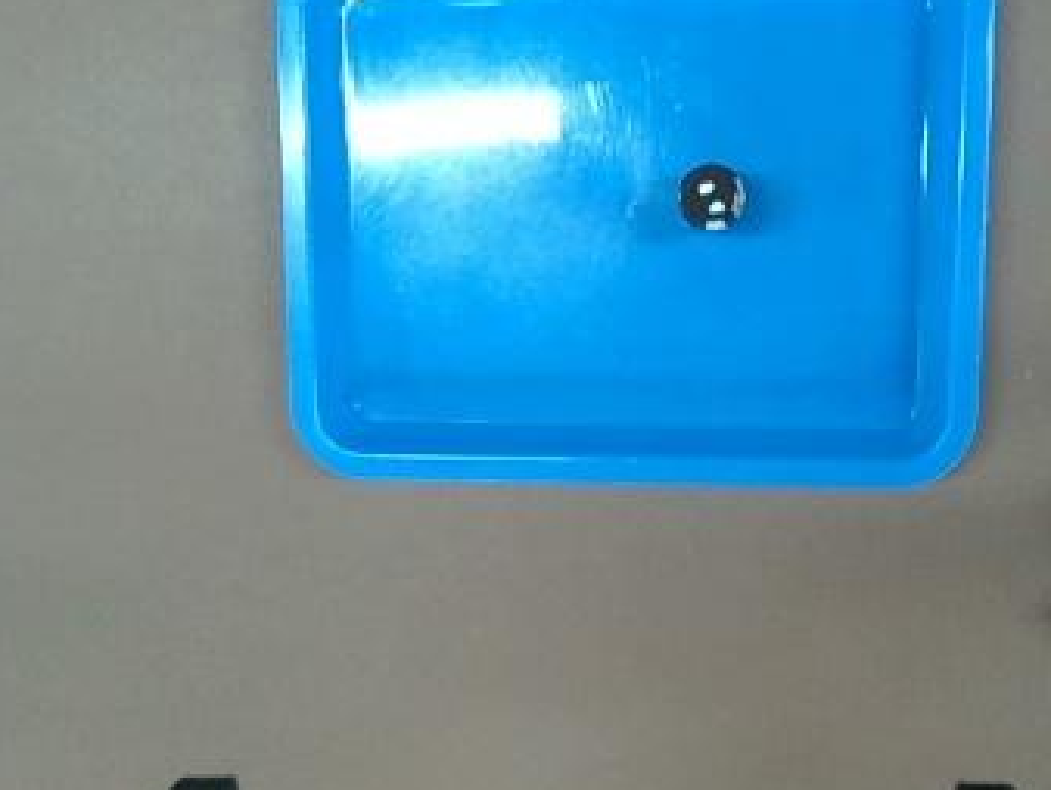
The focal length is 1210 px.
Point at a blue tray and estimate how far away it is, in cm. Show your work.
Pixel: (508, 85)
Edges: (284, 202), (984, 202)
Size in the image = 984 - 284 = 700 px
True size ≈ 33.1 cm
Depth = focal length * true size / size in the image = 1210 * 33.1 / 700 = 57.2 cm
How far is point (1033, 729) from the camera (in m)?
0.630
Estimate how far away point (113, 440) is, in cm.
62.1
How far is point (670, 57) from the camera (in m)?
0.585
